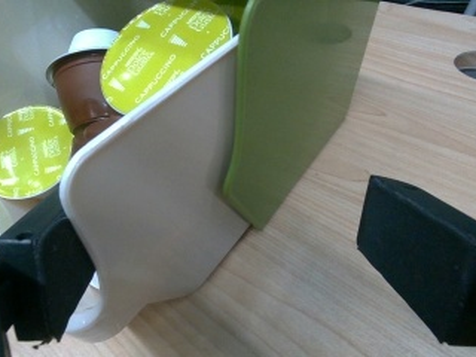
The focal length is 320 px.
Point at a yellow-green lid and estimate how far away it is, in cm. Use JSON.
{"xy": [24, 149], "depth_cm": 16.7}
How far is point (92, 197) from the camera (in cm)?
6.8
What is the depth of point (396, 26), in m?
0.31
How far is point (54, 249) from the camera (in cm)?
6.5
